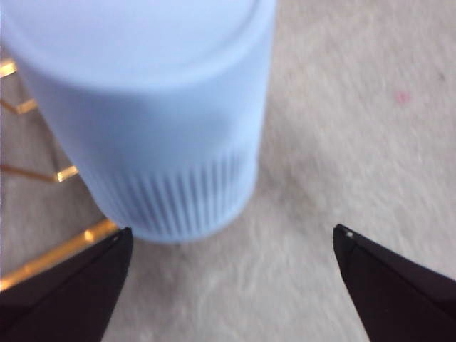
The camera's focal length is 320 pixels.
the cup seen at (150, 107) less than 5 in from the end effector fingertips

Yes.

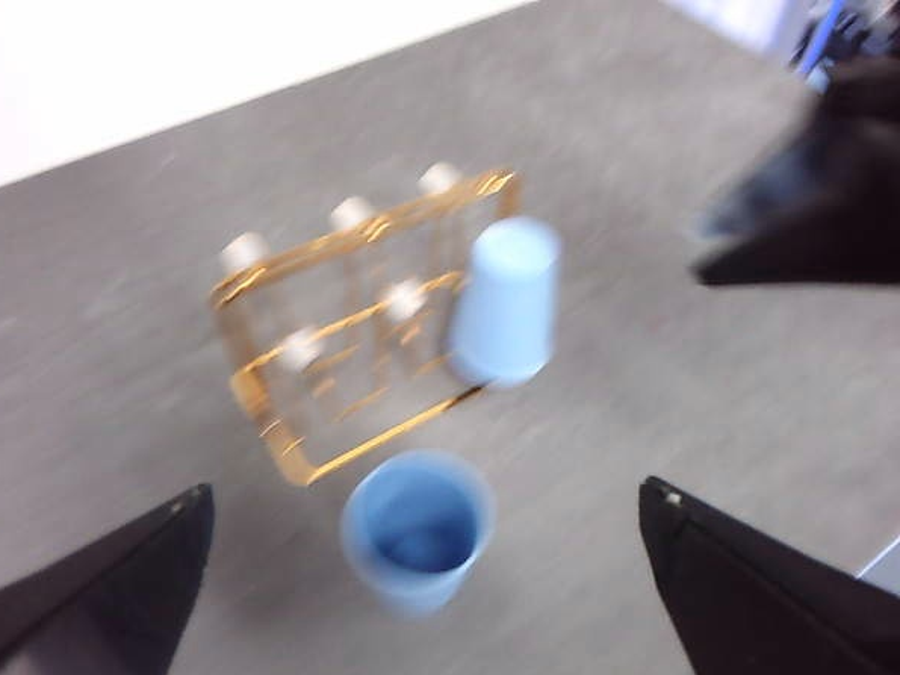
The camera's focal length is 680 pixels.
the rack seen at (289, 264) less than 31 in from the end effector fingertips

Yes.

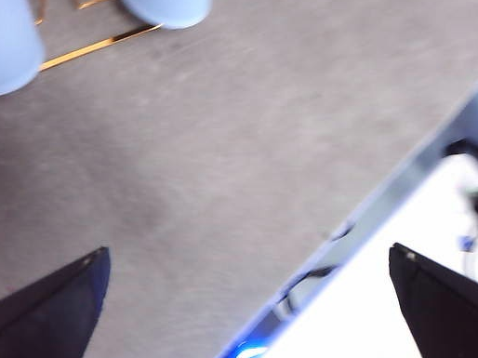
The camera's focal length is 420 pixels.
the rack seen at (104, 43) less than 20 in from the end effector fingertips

Yes.

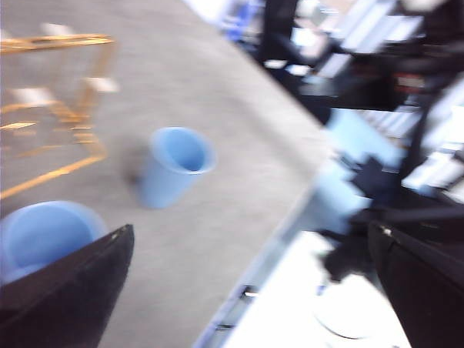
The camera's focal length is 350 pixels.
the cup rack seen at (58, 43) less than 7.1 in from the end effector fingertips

No.

